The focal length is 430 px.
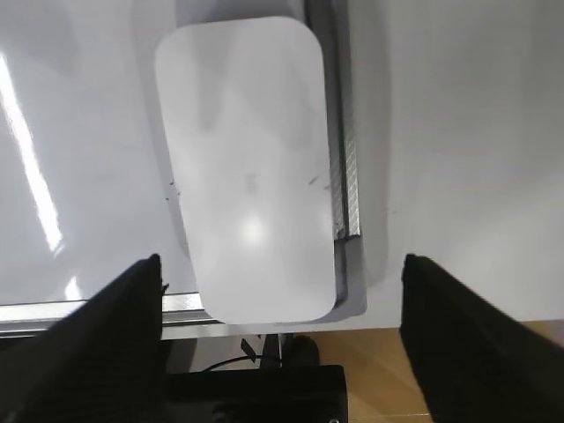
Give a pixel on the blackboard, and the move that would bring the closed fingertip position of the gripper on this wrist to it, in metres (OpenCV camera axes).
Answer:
(80, 132), offset (-0.092, -0.054, 0.078)

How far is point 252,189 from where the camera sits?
171 millimetres

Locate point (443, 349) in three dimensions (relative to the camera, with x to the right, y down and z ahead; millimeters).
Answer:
(34, 33, 94)

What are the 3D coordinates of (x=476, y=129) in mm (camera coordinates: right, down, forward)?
(89, -30, 202)

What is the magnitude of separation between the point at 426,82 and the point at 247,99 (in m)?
0.09

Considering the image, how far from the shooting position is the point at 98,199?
21.2 cm

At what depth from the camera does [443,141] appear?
205 millimetres

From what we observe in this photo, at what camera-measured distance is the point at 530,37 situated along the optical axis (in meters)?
0.18

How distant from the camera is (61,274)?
230 millimetres

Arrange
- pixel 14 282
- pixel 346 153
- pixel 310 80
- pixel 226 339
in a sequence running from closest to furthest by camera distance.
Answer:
pixel 310 80
pixel 346 153
pixel 14 282
pixel 226 339

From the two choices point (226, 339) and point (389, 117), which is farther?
point (226, 339)

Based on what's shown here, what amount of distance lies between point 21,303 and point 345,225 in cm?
18.1

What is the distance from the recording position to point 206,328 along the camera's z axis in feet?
0.83

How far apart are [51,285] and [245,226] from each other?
127 mm

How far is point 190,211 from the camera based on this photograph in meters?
0.18

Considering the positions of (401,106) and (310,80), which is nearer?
(310,80)

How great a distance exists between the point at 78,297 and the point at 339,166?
0.519 ft

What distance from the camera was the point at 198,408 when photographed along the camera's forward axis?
28.3 cm

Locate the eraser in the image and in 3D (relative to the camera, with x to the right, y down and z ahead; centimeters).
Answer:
[248,168], at (-1.4, -1.0, 16.8)
